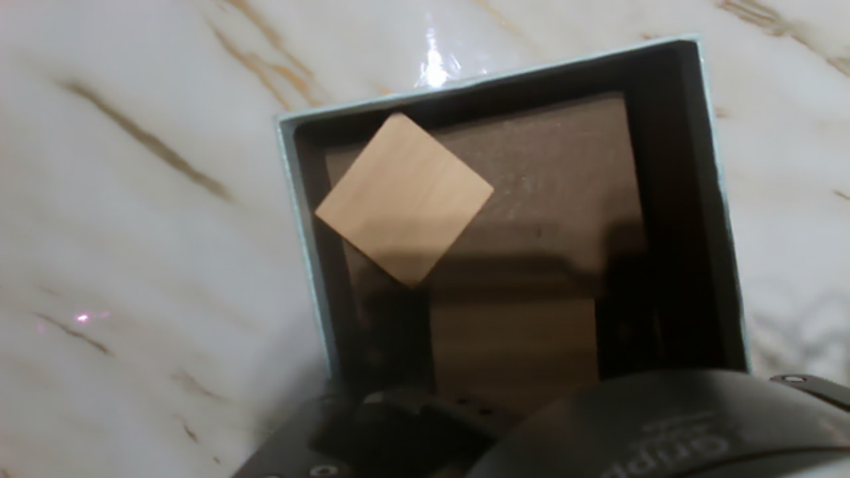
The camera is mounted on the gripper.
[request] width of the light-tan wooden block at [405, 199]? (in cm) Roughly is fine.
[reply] 5 centimetres
